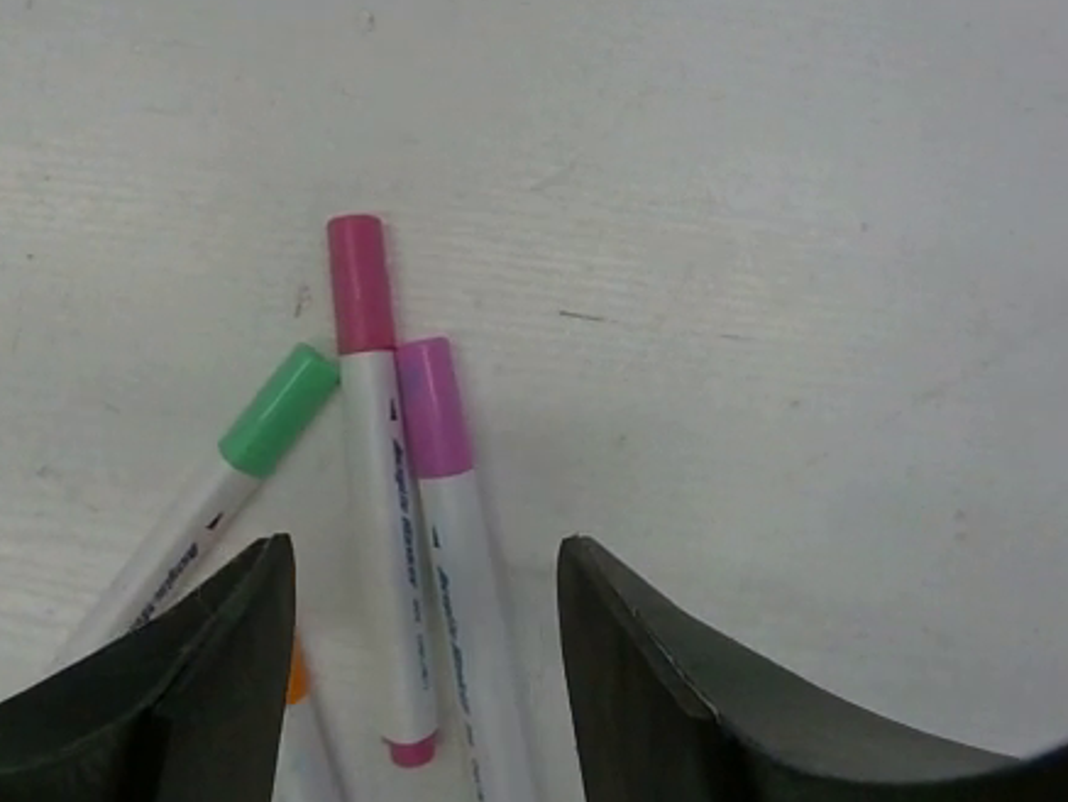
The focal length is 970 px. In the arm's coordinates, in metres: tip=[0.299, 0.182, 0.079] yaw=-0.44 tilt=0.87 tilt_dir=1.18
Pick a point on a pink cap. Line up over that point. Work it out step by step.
Pink cap: pixel (426, 372)
Going straight down, the gripper lands at: (443, 483)
Offset right in the image ~ -0.004 m
Offset up in the image ~ 0.025 m
Image right, in the arm's axes = (cos(yaw), sin(yaw)) = (cos(-0.44), sin(-0.44)) = (0.905, -0.426)
Image up, in the arm's axes = (-sin(yaw), cos(yaw)) = (0.426, 0.905)
Move = offset right * image right + offset up * image up = -0.004 * (0.905, -0.426) + 0.025 * (0.426, 0.905) = (0.007, 0.024) m
Goal = tip + move = (0.299, 0.182) + (0.007, 0.024) = (0.306, 0.206) m
Distance to move = sqrt(0.007**2 + 0.024**2) = 0.025 m
Already lined up (within 0.02 m)? 0.025 >= 0.02, so no
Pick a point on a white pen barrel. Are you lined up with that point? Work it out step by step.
White pen barrel: pixel (382, 490)
Going straight down, the gripper lands at: (443, 483)
Offset right in the image ~ -0.014 m
Offset up in the image ~ -0.001 m
Image right, in the arm's axes = (cos(yaw), sin(yaw)) = (cos(-0.44), sin(-0.44)) = (0.905, -0.426)
Image up, in the arm's axes = (-sin(yaw), cos(yaw)) = (0.426, 0.905)
Move = offset right * image right + offset up * image up = -0.014 * (0.905, -0.426) + (-0.001) * (0.426, 0.905) = (-0.013, 0.005) m
Goal = tip + move = (0.299, 0.182) + (-0.013, 0.005) = (0.286, 0.187) m
Distance to move = sqrt((-0.013)**2 + 0.005**2) = 0.014 m
Lined up (within 0.02 m)? 0.014 < 0.02, so yes
